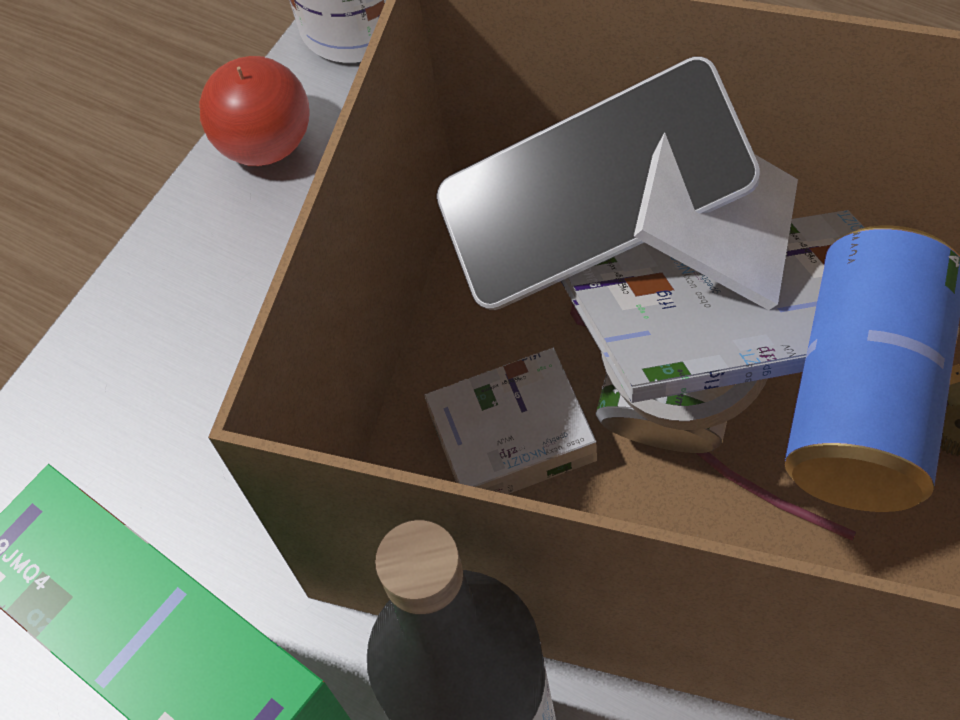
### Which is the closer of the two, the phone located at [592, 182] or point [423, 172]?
The phone located at [592, 182].

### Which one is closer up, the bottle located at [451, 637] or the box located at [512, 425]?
The bottle.

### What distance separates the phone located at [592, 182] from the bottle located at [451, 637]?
27.4 centimeters.

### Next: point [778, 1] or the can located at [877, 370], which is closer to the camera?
The can located at [877, 370].

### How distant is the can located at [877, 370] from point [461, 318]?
33.7 centimeters.

